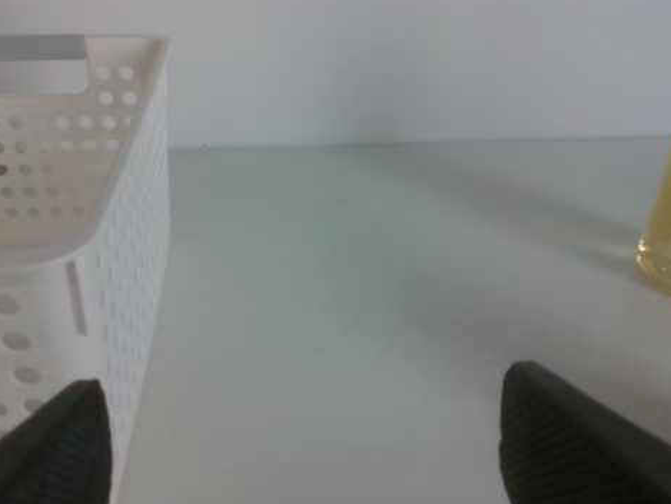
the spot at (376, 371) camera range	34.9 cm
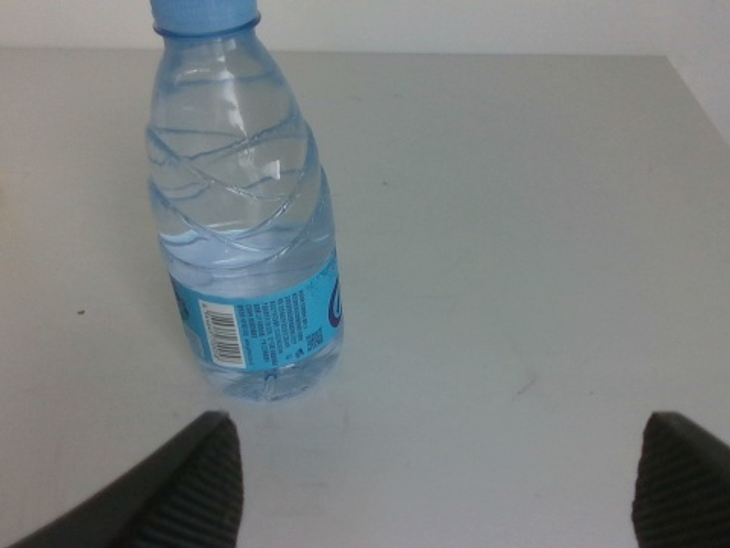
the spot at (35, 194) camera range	42.9 cm
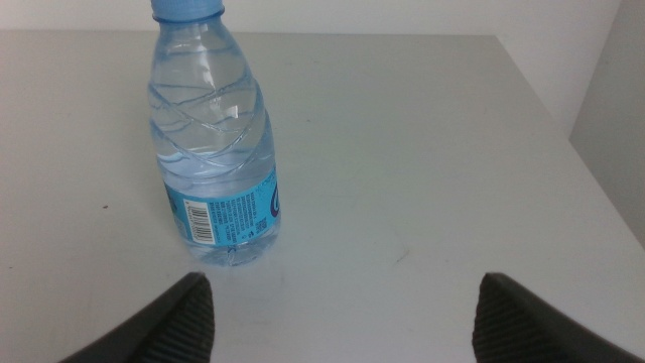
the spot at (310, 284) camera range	27.3 cm
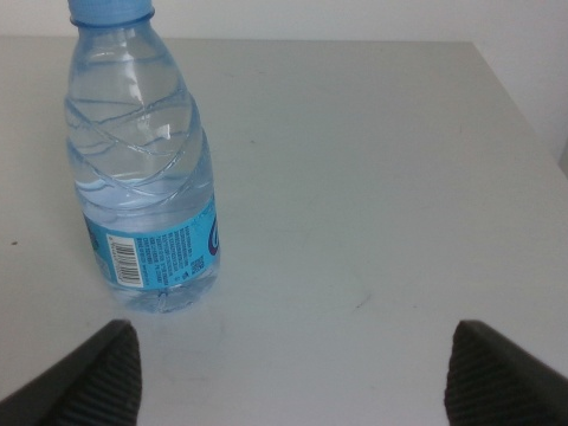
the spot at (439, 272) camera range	31.4 cm
